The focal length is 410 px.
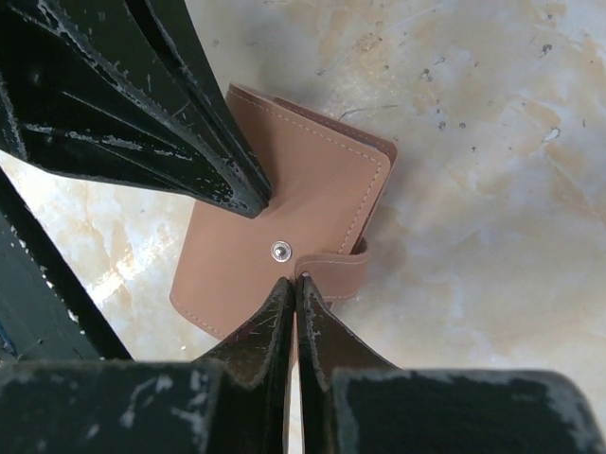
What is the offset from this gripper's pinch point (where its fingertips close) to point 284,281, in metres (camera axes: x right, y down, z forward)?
(-0.004, -0.003, -0.012)

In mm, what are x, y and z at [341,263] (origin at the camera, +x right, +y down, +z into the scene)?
(15, 14, 155)

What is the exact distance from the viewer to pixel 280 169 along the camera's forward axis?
6.21 inches

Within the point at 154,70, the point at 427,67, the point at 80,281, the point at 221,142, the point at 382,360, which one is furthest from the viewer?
the point at 80,281

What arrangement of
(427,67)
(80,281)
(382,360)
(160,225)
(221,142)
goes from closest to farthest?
1. (382,360)
2. (221,142)
3. (427,67)
4. (160,225)
5. (80,281)

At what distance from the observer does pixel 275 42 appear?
0.17 m

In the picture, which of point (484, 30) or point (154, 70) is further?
point (484, 30)

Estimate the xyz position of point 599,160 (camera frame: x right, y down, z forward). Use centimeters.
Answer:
(10.8, -2.4, 14.7)

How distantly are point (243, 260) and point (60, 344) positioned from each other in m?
0.17

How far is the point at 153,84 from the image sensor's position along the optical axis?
0.10m

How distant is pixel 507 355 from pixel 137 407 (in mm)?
180

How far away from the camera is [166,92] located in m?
0.11

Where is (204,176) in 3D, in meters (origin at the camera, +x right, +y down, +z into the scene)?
(-0.033, -0.017, 0.140)

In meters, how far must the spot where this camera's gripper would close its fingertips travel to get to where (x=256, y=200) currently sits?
0.03

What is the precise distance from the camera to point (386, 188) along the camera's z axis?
0.571 feet

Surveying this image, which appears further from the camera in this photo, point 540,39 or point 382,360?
point 540,39

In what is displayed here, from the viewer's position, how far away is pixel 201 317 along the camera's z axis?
0.609ft

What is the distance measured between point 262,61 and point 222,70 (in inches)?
0.78

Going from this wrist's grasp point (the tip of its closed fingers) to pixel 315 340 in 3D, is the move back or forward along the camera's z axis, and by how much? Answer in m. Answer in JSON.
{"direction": "back", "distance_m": 0.061}

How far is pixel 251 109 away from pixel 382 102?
0.173 ft

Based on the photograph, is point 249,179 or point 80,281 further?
point 80,281

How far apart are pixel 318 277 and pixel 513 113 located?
0.314 feet

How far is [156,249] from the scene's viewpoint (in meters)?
0.22

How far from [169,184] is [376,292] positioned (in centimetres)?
10.1

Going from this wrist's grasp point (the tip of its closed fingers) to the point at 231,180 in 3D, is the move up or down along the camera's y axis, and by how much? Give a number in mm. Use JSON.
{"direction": "up", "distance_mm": 37}

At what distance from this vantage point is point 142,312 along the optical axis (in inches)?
9.25

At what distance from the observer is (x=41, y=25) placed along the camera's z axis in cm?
8.7
